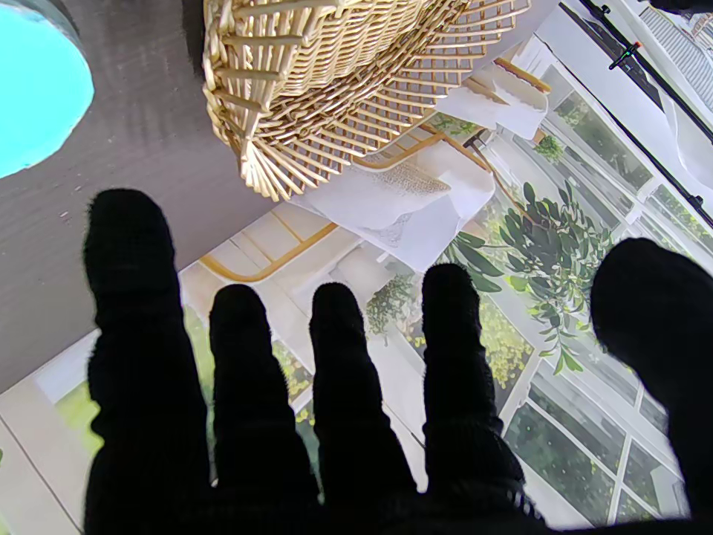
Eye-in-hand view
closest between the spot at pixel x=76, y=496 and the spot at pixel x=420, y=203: spot at pixel x=76, y=496
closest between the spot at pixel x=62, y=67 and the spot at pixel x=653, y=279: spot at pixel x=653, y=279
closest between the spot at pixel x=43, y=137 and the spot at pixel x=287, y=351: spot at pixel x=43, y=137
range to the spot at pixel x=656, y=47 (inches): 79.7
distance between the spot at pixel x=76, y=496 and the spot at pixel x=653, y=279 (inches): 20.5
